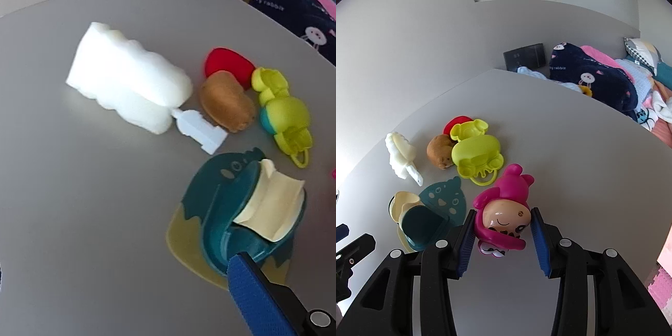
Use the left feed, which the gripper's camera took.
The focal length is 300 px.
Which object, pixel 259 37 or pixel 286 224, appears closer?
pixel 286 224

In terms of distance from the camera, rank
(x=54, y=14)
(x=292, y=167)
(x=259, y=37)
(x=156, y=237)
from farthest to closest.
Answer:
(x=259, y=37) → (x=54, y=14) → (x=292, y=167) → (x=156, y=237)

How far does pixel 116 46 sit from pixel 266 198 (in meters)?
0.126

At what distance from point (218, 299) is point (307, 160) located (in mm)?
135

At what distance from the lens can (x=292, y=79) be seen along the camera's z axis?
0.957 feet

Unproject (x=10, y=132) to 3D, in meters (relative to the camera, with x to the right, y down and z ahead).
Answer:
(-0.102, -0.024, 0.174)

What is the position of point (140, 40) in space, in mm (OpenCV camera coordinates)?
(-22, -119, 260)

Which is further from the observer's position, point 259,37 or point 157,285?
point 259,37

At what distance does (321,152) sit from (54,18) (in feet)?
0.917

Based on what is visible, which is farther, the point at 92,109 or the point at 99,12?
the point at 99,12

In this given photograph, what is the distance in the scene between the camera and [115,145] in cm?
18.8

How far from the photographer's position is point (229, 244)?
15.5 centimetres

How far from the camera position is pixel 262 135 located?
0.228 metres

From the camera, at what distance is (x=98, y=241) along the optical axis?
15.2 centimetres

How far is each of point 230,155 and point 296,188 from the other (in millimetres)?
69

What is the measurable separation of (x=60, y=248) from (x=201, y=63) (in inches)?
7.85

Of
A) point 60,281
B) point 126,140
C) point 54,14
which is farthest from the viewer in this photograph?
point 54,14

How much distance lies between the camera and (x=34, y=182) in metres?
0.160

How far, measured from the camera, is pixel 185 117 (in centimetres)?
18.5

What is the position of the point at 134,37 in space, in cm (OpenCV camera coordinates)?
(-2.7, -12.2, 26.1)

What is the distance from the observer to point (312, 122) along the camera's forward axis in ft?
0.854

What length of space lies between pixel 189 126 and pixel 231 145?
43 mm

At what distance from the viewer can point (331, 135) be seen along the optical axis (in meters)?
0.258
